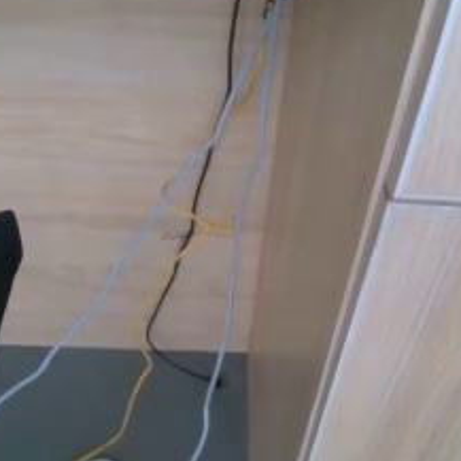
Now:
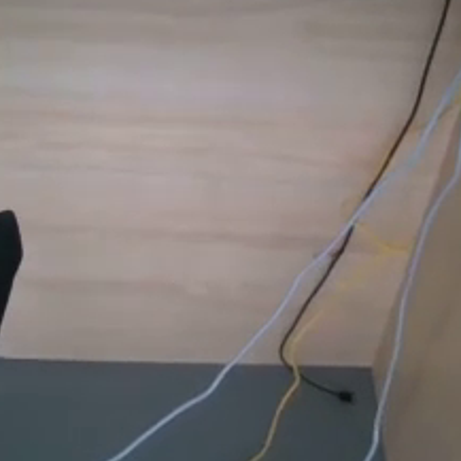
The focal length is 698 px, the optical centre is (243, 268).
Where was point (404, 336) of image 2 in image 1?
[256, 321]
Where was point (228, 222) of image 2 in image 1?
[72, 202]
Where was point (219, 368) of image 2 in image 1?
[93, 352]
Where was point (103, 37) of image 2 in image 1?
out of view
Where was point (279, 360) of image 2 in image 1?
[143, 344]
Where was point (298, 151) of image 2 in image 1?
[127, 131]
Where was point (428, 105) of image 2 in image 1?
[243, 84]
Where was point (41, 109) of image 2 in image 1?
out of view
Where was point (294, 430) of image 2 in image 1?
[157, 414]
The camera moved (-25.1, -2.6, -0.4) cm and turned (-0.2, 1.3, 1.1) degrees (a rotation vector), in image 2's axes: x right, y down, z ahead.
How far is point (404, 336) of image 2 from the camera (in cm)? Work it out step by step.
In image 1: (256, 321)
Lens distortion: small
Corrected for the turn = (256, 321) rotated by (0.2, -1.3, -1.1) degrees = (241, 318)
Disparity in x = 241 - 404 = -163 px
Pixels from centre = 241 - 243 = -2 px
Depth = (focal length · move right - pixels from centre · move ahead) / disparity = (698 · (-25.1) - (-2) · (-0.4)) / (-163) = (-17519.8 - 0.8) / (-163) = -17520.6 / (-163) = 107.5 cm
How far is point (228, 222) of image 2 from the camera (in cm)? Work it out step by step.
In image 1: (72, 202)
Lens distortion: small
Corrected for the turn = (72, 202) rotated by (0.2, -1.3, -1.1) degrees = (54, 203)
Disparity in x = 54 - 228 = -174 px
Pixels from centre = 54 - 243 = -189 px
Depth = (focal length · move right - pixels from centre · move ahead) / disparity = (698 · (-25.1) - (-189) · (-0.4)) / (-174) = (-17519.8 - 75.6) / (-174) = -17595.4 / (-174) = 101.1 cm
